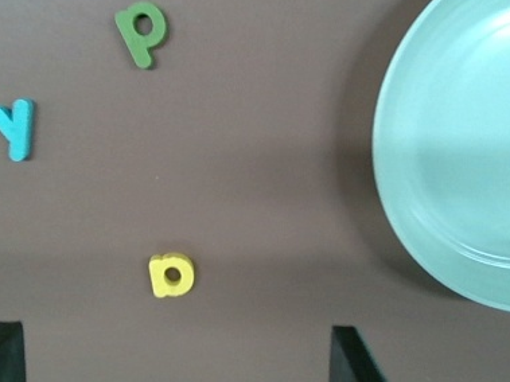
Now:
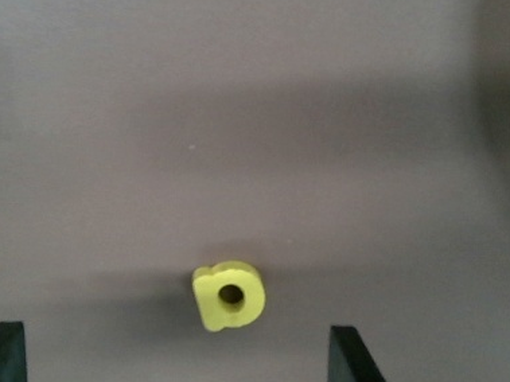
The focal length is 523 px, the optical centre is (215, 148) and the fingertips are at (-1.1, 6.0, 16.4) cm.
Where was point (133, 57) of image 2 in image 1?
[126, 119]
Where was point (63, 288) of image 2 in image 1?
[66, 260]
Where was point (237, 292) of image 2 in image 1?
[176, 273]
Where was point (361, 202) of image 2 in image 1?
[260, 223]
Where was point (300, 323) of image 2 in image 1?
[215, 297]
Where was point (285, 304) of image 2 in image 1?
[206, 284]
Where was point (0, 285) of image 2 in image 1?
[25, 254]
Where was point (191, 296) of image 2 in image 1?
[147, 273]
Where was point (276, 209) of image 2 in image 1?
[206, 221]
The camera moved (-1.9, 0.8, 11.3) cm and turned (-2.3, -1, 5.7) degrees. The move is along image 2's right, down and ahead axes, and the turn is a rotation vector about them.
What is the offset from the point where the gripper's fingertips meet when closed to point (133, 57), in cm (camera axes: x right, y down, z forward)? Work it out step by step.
In image 1: (126, 119)
Lens distortion: small
With the camera's turn undone = (126, 119) rotated by (2.3, 1, -5.7) degrees = (132, 107)
Shift in y = 107 - 57 = 50 px
Pixels from centre = 107 - 148 = -41 px
Depth = (focal length * move down - pixels from centre * move ahead) / shift = (523 * 0.8 - (-41) * 11.3) / 50 = (418.4 - (-463.3)) / 50 = 881.7 / 50 = 17.6 cm
Right of the camera = (x - centre x) * depth / focal length = (133 - 215) * 17.6 / 523 = -2.8 cm
Down from the camera = (y - centre y) * depth / focal length = (57 - 148) * 17.6 / 523 = -3.1 cm
Offset = (right, down, depth) - fingertips = (-2.8, -3.1, 17.6) - (-1.1, 6.0, 16.4) = (-1.7, -9.1, 1.2) cm
Between the fingers? no
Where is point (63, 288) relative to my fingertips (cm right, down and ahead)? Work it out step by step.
In image 1: (66, 260)
Lens distortion: small
With the camera's turn undone = (66, 260) rotated by (2.3, 1, -5.7) degrees = (88, 251)
Shift in y = 251 - 288 = -37 px
Pixels from centre = 251 - 148 = 103 px
Depth = (focal length * move down - pixels from centre * move ahead) / shift = (523 * 0.8 - 103 * 11.3) / (-37) = (418.4 - 1163.9) / (-37) = -745.5 / (-37) = 20.1 cm
Right of the camera = (x - centre x) * depth / focal length = (63 - 215) * 20.1 / 523 = -5.8 cm
Down from the camera = (y - centre y) * depth / focal length = (288 - 148) * 20.1 / 523 = 5.4 cm
Offset = (right, down, depth) - fingertips = (-5.8, 5.4, 20.1) - (-1.1, 6.0, 16.4) = (-4.7, -0.6, 3.7) cm
Between the fingers? no
